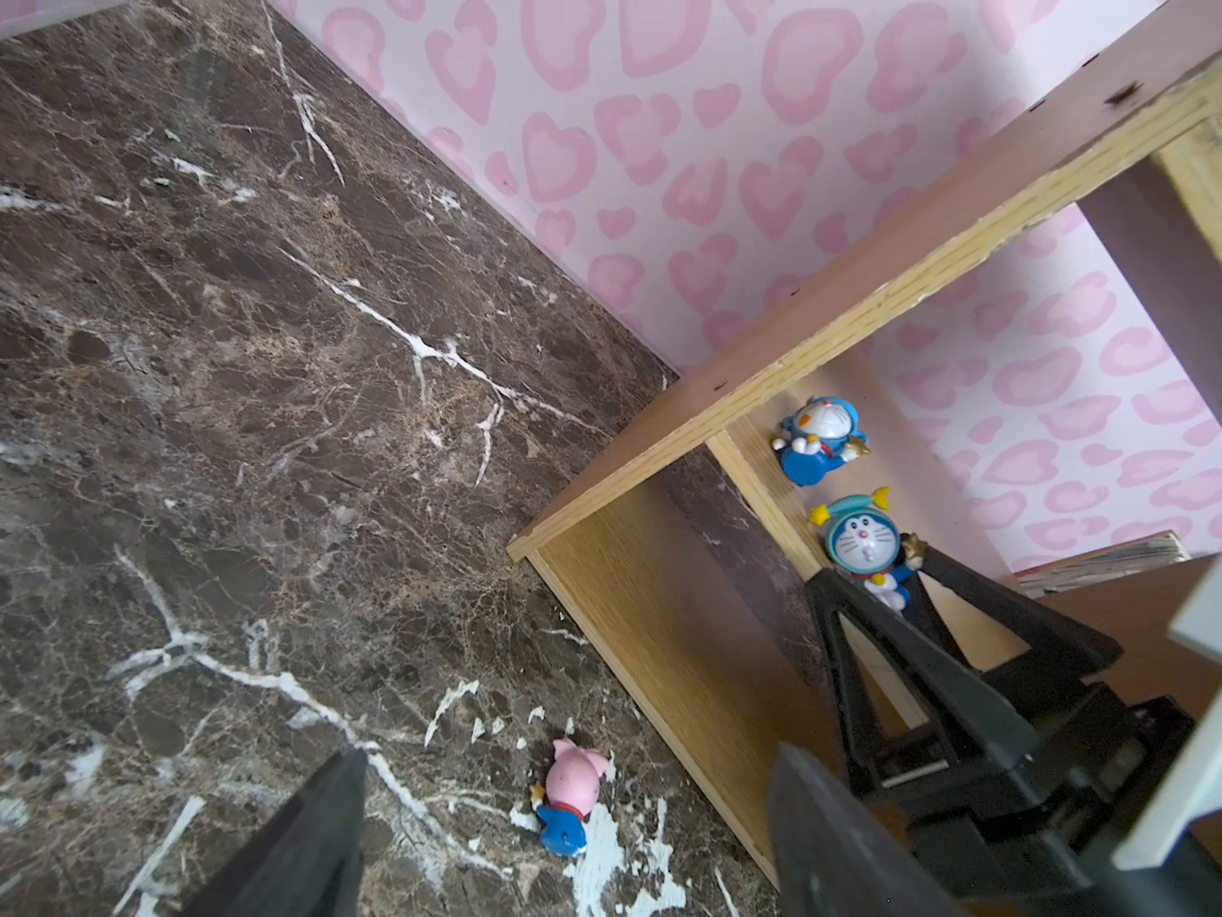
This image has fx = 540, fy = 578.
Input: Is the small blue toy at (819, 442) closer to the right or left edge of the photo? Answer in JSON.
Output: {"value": "right"}
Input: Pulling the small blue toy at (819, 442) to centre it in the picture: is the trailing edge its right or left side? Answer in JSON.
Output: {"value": "right"}
